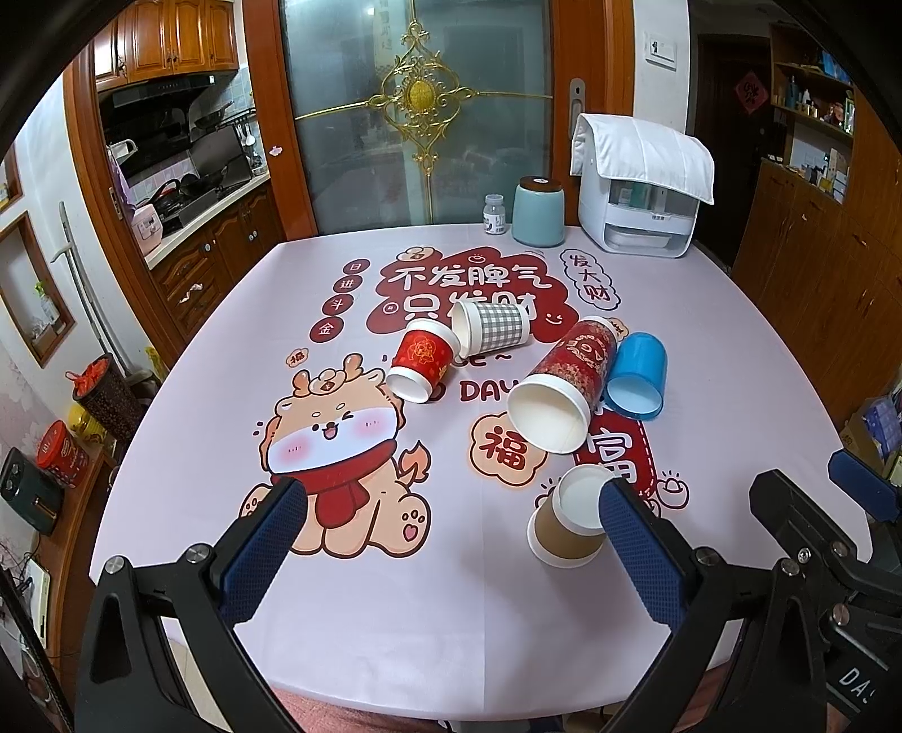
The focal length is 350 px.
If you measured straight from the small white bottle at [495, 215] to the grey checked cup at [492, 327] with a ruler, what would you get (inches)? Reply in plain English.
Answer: Going straight from the small white bottle at [495, 215] to the grey checked cup at [492, 327] covers 16.2 inches.
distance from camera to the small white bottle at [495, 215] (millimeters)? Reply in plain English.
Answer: The distance between the lens and the small white bottle at [495, 215] is 691 millimeters.
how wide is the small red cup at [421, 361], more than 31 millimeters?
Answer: Yes
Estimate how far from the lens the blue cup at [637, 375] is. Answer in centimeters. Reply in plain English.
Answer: From the viewpoint of this photo, the blue cup at [637, 375] is 33.3 centimeters away.
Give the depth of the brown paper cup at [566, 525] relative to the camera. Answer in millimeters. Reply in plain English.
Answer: The camera is separated from the brown paper cup at [566, 525] by 223 millimeters.
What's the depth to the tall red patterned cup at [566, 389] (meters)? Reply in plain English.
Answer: The tall red patterned cup at [566, 389] sits 0.295 meters from the camera.
